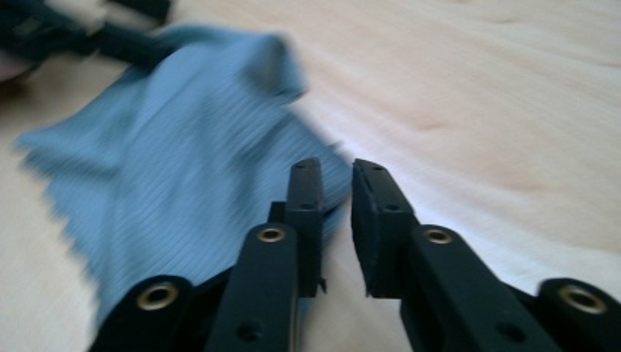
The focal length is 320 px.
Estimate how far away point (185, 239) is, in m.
0.13
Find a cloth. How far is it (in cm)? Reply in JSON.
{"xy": [182, 147], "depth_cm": 14.3}
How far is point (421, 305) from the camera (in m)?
0.07
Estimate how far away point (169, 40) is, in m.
0.19
